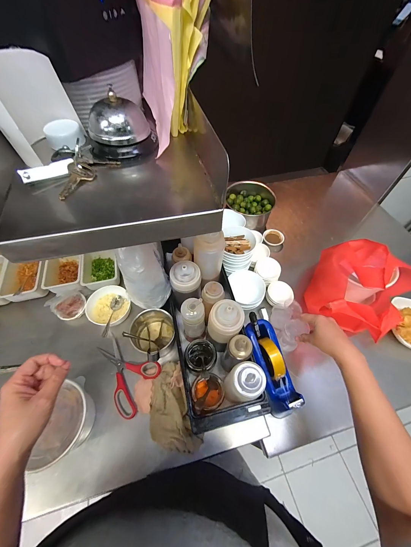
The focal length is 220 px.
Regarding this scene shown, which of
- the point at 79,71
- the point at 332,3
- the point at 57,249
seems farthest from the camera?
the point at 332,3

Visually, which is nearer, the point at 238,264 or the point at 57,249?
the point at 57,249

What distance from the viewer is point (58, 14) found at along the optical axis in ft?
0.650

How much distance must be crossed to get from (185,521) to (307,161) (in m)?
2.822

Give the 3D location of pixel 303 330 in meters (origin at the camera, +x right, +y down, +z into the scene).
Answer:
(0.227, 0.133, 0.508)

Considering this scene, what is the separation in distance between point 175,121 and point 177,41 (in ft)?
0.237

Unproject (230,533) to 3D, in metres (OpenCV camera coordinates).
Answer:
(0.021, 0.223, 0.187)

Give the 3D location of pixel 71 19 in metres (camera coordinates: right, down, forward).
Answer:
(-0.127, -0.243, 0.208)

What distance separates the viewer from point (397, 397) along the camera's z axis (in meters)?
0.535

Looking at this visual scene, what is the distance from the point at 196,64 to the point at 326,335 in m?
0.457

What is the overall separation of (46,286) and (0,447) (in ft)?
1.218

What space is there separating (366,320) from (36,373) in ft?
1.883

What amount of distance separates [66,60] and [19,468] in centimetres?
45.8

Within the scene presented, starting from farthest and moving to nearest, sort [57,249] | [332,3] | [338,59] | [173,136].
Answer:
[338,59] > [332,3] > [173,136] > [57,249]

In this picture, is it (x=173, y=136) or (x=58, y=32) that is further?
(x=173, y=136)

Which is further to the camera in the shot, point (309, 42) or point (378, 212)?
point (309, 42)

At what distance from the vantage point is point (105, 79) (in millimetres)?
259

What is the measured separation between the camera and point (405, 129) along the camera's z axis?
0.758m

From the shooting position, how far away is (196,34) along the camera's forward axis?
9.02 inches

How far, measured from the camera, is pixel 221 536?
0.185 m

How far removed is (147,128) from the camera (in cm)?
26.1

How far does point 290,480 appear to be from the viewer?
105.2 centimetres

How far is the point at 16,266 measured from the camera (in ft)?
1.905
